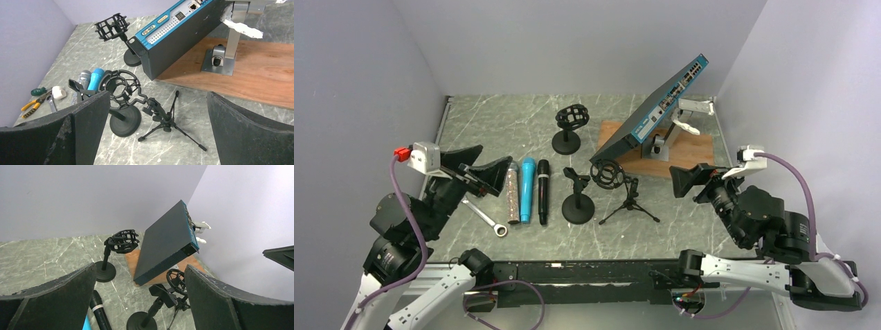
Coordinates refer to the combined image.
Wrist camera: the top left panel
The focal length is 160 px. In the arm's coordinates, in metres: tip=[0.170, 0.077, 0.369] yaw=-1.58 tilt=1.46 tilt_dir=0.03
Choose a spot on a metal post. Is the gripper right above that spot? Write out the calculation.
Metal post: pixel (234, 40)
Where the gripper would land: (201, 152)
Offset right in the picture ≈ 0.131 m
Offset up in the picture ≈ 0.244 m
Picture right, in the arm's axes = (cos(yaw), sin(yaw)) = (cos(-1.58), sin(-1.58)) = (-0.009, -1.000)
Picture up, in the arm's axes = (-sin(yaw), cos(yaw)) = (1.000, -0.009)
Move = offset right × picture right + offset up × picture up = 0.131 × (-0.009, -1.000) + 0.244 × (1.000, -0.009) = (0.243, -0.133) m
Target = tip + move = (0.170, 0.077) + (0.243, -0.133) = (0.413, -0.056) m
Distance to move = √(0.243² + (-0.133)²) = 0.277 m
Lined up (within 0.02 m)? 0.277 ≥ 0.02, so no
